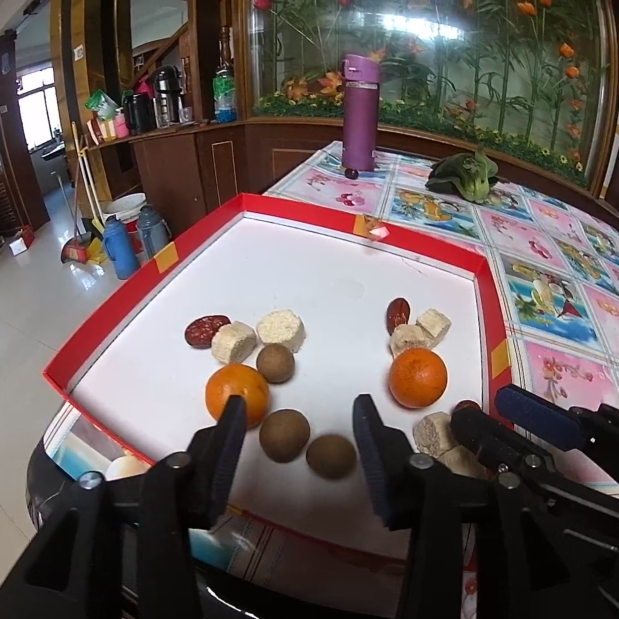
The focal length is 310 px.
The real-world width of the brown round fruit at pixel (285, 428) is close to 23 mm.
